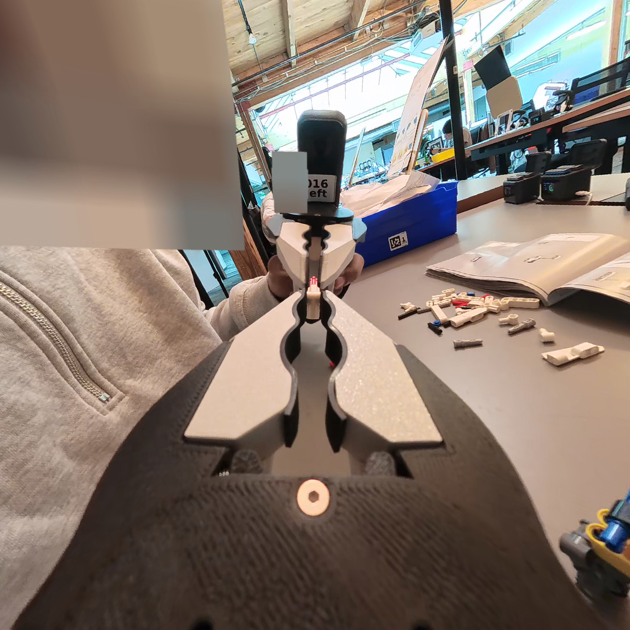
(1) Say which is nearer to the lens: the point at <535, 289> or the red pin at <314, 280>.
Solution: red pin at <314, 280>
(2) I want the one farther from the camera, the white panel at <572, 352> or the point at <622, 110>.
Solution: point at <622, 110>
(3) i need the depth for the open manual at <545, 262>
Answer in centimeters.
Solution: 29.6
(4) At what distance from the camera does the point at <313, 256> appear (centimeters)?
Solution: 24.2
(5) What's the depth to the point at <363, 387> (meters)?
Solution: 0.077
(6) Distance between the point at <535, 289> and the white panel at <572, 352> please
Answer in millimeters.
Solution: 90
